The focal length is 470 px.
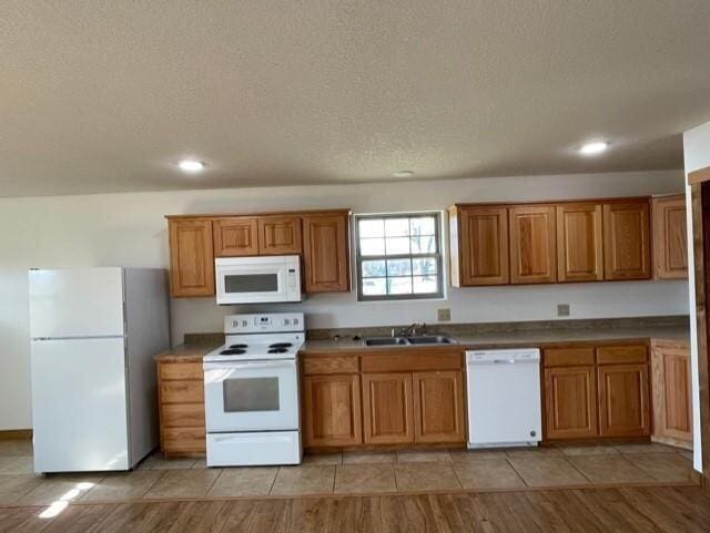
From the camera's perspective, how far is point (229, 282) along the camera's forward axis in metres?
3.95

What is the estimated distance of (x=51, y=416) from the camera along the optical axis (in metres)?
3.50

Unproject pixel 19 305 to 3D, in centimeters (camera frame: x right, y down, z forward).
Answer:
(-312, 36, 439)

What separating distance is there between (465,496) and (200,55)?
9.39 ft

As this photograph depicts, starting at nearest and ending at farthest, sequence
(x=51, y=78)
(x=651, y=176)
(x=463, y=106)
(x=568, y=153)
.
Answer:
(x=51, y=78)
(x=463, y=106)
(x=568, y=153)
(x=651, y=176)

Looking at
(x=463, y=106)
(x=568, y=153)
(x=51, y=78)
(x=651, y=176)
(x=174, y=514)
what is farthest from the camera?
(x=651, y=176)

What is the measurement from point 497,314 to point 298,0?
3.45m

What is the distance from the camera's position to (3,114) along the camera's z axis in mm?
2332

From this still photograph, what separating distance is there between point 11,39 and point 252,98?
91 cm

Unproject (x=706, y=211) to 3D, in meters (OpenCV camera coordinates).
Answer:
(2.25, -0.36, 3.03)

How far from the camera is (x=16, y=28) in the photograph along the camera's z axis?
1565 mm

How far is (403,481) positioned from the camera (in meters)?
3.24

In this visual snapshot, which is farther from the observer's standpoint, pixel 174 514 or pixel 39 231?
pixel 39 231

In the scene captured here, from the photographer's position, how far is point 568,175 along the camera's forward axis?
4.34 metres

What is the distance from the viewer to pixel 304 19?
61.7 inches

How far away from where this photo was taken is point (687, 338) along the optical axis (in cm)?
352

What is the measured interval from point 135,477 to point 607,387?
3617mm

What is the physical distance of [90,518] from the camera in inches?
114

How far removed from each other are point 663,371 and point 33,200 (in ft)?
18.2

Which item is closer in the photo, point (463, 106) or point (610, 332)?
point (463, 106)

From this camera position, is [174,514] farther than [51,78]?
Yes

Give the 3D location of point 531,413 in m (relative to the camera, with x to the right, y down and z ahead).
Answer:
(1.37, 1.14, 3.65)

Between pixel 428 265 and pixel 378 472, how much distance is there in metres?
1.91
